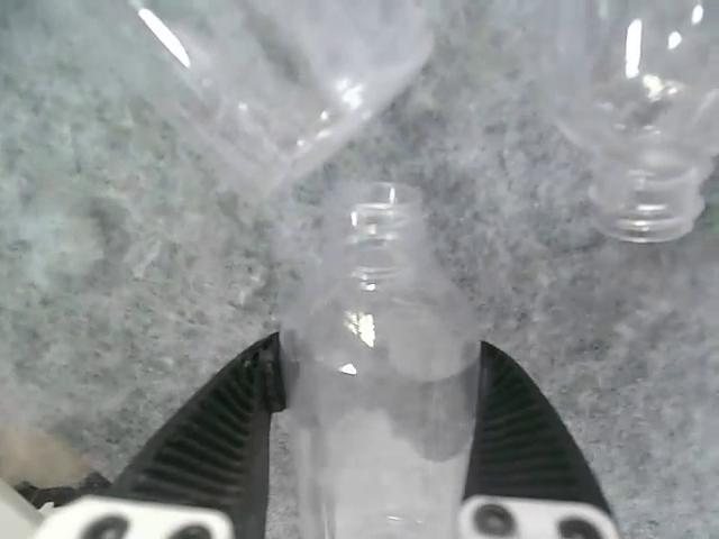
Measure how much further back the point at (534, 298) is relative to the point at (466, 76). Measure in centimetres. about 2.3 cm
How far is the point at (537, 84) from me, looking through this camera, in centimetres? about 11.4 cm
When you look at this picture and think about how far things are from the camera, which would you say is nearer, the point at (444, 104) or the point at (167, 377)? the point at (444, 104)
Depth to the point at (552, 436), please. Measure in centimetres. about 9.5 cm
